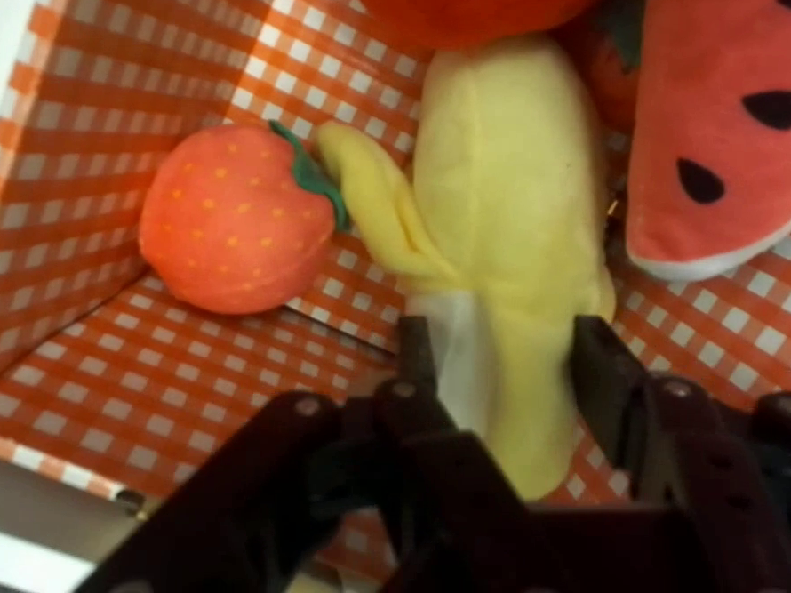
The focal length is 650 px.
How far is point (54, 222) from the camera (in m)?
0.139
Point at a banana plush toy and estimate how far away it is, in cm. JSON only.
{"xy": [516, 194], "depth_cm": 16.6}
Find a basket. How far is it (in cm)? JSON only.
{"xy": [63, 202], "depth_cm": 13.8}
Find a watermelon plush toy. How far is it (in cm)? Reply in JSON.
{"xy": [766, 132], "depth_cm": 13.2}
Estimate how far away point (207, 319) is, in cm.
19.7
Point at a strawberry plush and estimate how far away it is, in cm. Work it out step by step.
Position in the image: (237, 219)
Endpoints: (162, 280), (314, 160)
Size in the image = √((314 - 162)² + (280 - 160)²) = 194 px
Physical size ≈ 5.4 cm
Distance from the camera = focal length × physical size / size in the image = 650 × 5.4 / 194 = 18.1 cm
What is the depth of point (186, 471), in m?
0.147
